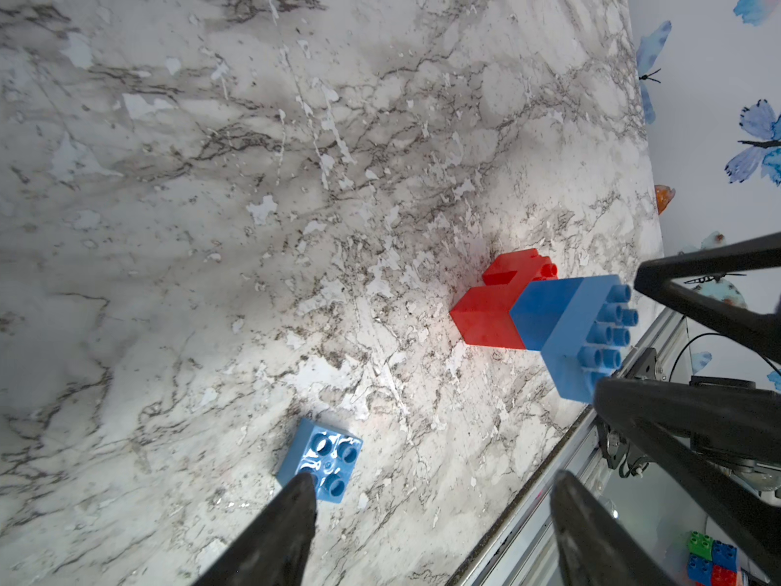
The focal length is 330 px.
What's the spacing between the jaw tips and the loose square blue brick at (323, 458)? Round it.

About 10 cm

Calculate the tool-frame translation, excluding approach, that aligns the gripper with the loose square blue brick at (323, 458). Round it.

Left by 6 cm, then down by 6 cm

